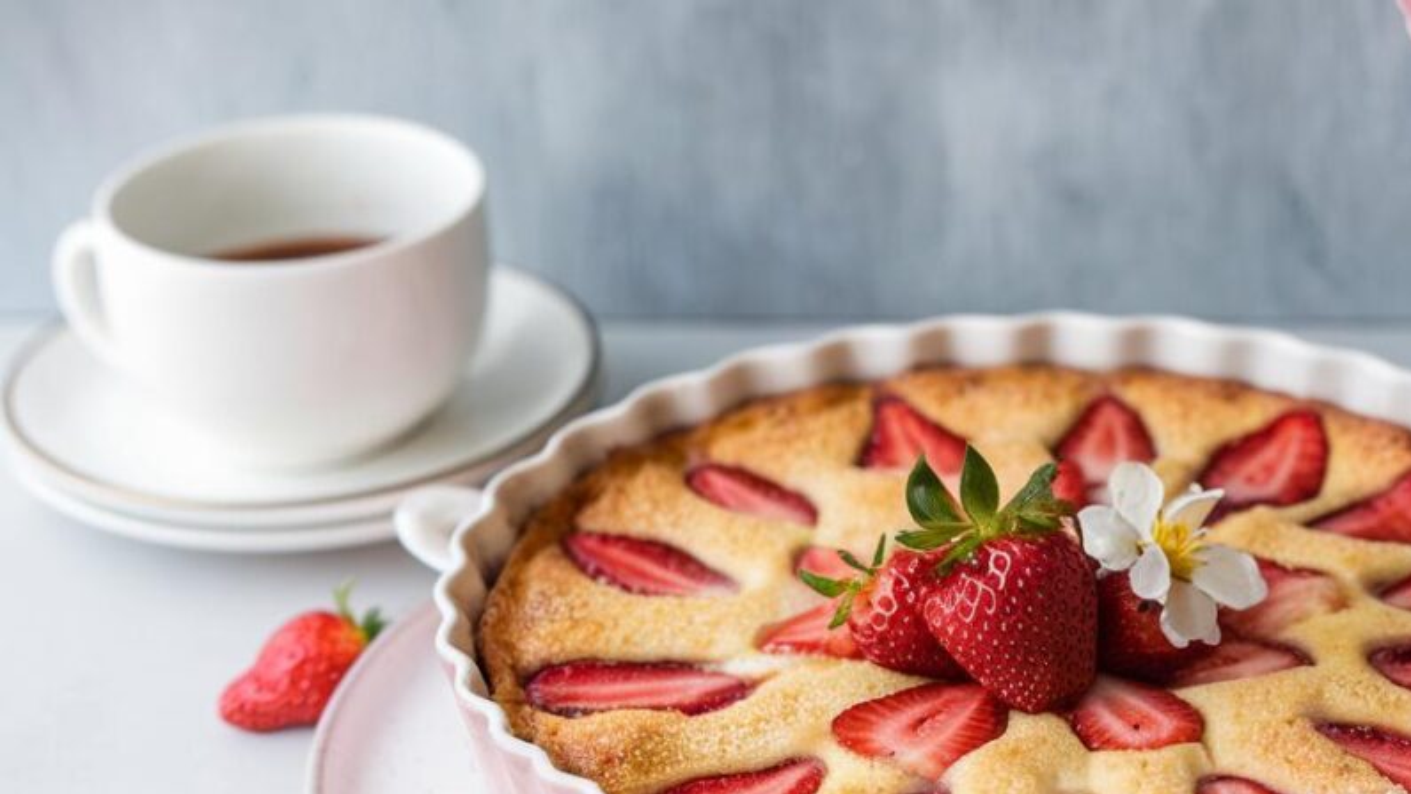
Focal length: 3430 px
width of the white teacup in scene (millimeters):
111
3D dist the white teacup at pixel [288, 311] to the golden baked crust at pixel [1024, 748] (millimeters):
265
the white teacup or the golden baked crust nearer camera:
golden baked crust
